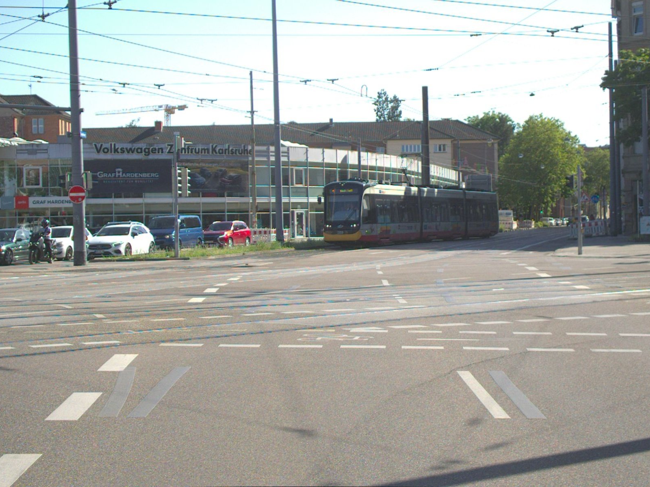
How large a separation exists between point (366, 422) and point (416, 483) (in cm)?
238

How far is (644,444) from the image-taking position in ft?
32.3

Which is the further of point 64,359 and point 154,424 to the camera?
point 64,359

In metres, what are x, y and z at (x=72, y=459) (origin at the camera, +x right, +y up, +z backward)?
(-1.66, -1.41, -9.11)

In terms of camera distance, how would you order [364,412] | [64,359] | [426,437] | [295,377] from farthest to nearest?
[64,359] → [295,377] → [364,412] → [426,437]

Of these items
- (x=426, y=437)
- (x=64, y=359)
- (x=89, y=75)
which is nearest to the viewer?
(x=426, y=437)

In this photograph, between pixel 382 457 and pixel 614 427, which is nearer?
pixel 382 457

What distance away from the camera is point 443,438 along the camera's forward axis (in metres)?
9.95

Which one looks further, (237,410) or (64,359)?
(64,359)

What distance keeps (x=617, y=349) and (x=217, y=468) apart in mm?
8355

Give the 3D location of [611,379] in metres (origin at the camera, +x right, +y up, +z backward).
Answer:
(2.77, -1.30, -13.48)

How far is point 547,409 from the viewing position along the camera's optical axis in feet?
37.6

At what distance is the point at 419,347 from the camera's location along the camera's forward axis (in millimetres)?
16162

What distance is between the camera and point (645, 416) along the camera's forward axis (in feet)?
36.7

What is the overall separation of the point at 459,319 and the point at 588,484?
11.2 metres

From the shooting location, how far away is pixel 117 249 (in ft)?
182

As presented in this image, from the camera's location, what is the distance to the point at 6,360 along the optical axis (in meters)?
14.8

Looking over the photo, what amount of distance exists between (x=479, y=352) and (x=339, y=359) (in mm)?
1760

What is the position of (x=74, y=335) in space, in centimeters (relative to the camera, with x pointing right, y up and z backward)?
(-320, -117, -1774)

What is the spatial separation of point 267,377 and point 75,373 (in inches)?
75.0

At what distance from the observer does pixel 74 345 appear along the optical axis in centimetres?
1641

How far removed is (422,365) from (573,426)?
3.87 m

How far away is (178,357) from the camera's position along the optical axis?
15032 millimetres
